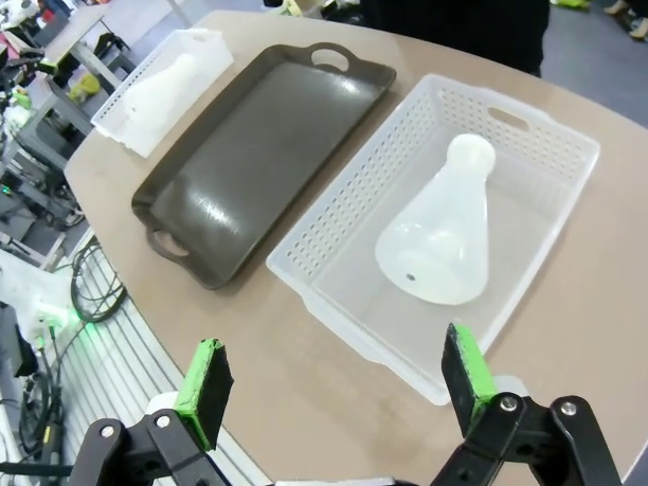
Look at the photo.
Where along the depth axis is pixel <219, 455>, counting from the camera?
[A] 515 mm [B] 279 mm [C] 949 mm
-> A
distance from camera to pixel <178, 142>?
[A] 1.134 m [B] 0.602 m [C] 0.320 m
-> B
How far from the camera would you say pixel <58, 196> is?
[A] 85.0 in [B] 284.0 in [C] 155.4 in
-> A
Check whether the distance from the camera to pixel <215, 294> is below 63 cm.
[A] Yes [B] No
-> A
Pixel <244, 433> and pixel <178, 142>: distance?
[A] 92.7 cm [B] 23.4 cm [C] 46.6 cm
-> C
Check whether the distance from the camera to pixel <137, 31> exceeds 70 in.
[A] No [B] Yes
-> B
